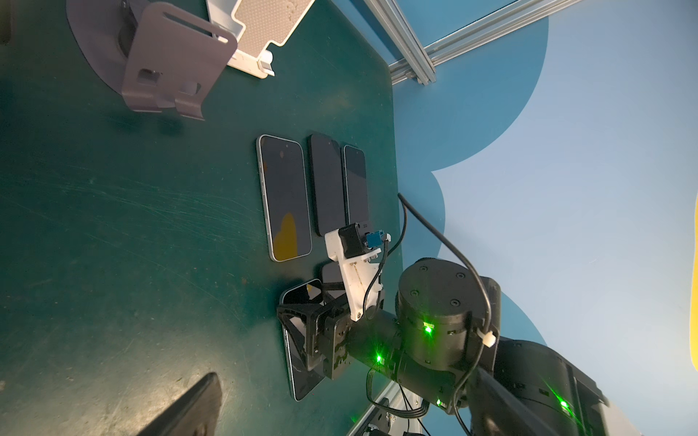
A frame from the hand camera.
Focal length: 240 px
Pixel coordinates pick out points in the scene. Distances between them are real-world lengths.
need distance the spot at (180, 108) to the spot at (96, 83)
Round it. The spot at (180, 108) and the spot at (96, 83) are 2 inches apart.
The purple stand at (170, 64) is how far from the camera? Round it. The depth at the purple stand at (170, 64) is 7 inches.
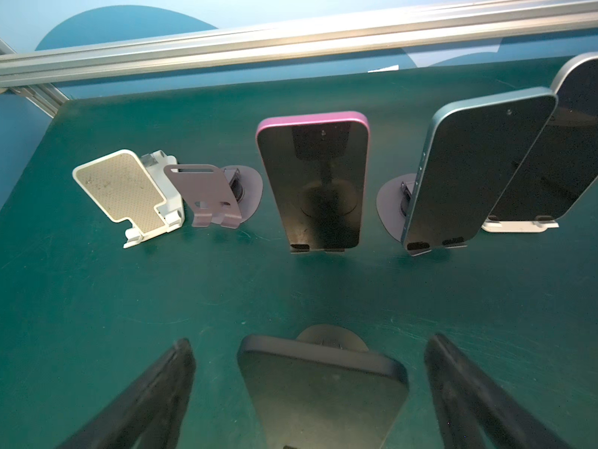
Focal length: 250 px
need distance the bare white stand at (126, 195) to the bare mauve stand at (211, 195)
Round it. The bare white stand at (126, 195) and the bare mauve stand at (211, 195) are 4 inches apart.
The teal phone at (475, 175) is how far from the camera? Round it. The depth at the teal phone at (475, 175) is 7 inches.
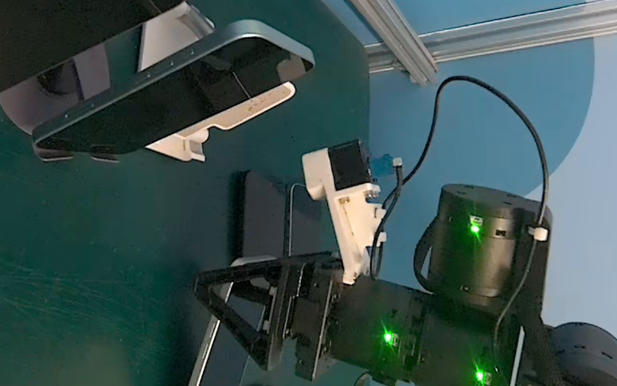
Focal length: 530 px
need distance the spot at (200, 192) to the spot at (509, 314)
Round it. The spot at (200, 192) and the spot at (509, 314) are 10 inches apart.
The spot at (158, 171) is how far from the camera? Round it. The depth at the spot at (158, 171) is 16 inches.
